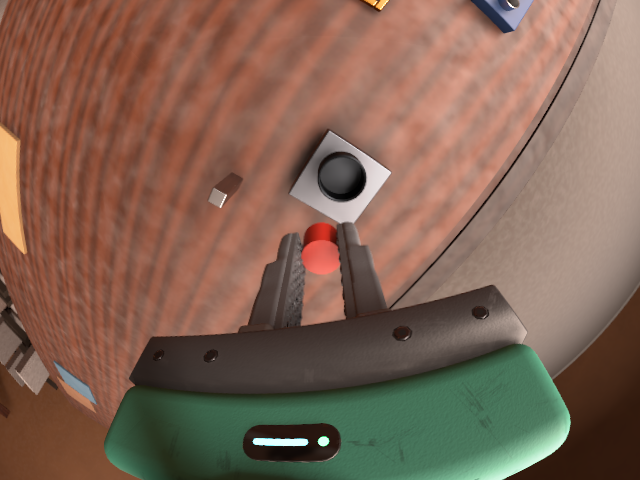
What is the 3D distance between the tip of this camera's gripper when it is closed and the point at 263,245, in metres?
0.26

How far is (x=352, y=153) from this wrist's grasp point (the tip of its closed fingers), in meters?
0.18

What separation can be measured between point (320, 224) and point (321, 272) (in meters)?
0.03

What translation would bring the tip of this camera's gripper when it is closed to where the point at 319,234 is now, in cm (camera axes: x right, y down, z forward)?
(-0.1, -0.4, -1.1)

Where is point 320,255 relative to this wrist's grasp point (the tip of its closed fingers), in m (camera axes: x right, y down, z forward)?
(0.000, 0.007, -0.012)

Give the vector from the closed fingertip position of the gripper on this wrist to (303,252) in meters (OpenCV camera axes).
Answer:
(-0.009, 0.005, -0.013)

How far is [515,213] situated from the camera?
3.828 ft

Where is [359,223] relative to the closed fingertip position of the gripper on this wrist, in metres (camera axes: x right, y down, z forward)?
(0.057, -0.026, 0.223)

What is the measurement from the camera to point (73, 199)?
0.35 metres

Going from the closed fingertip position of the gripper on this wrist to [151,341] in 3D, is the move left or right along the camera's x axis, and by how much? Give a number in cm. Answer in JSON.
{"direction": "left", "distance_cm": 5.7}

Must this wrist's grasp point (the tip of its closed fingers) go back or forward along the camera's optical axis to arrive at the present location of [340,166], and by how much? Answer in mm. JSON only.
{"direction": "forward", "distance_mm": 148}

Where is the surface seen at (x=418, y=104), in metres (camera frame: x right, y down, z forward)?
(0.129, -0.177, 0.291)

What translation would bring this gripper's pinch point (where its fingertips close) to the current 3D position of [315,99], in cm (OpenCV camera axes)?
(-0.6, -17.7, 14.0)

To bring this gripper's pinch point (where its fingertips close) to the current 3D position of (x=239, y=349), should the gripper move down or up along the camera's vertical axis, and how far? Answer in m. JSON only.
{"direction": "down", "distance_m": 0.028}

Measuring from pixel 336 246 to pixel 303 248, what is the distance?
0.02 meters

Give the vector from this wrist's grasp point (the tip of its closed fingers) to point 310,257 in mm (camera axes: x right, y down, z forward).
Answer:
(-6, 8, -11)

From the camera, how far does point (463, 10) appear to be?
0.707 feet

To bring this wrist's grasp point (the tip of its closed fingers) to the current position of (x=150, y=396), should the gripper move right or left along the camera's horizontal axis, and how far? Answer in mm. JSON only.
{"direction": "left", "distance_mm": 45}

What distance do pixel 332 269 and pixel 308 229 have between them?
0.093ft

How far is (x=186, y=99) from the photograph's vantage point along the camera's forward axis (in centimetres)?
28.5
